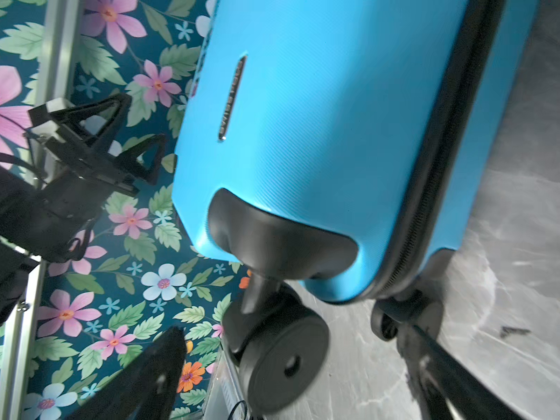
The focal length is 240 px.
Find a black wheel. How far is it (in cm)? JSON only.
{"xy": [382, 324], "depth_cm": 22.6}
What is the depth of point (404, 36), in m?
0.118
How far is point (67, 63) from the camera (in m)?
0.329
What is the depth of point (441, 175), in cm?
14.5
